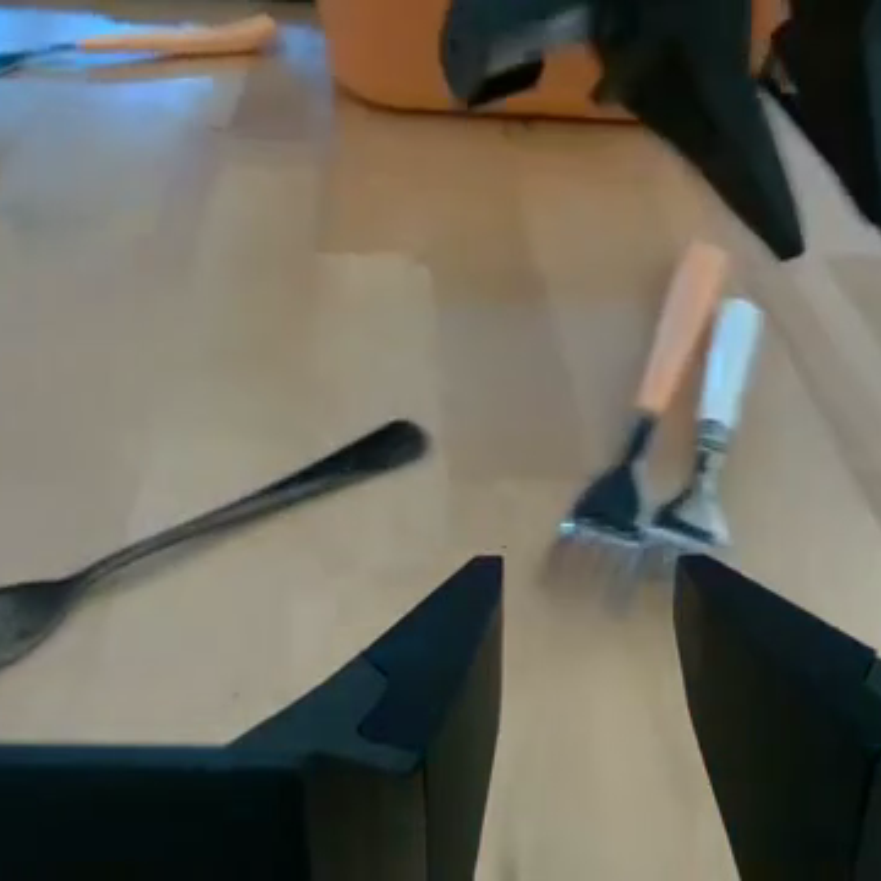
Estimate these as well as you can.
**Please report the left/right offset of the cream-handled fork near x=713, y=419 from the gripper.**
Right by 6.0 centimeters.

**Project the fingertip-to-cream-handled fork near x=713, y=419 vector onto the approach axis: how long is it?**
17.3 centimeters.

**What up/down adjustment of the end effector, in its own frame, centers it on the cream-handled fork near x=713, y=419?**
Down by 3.1 centimeters.

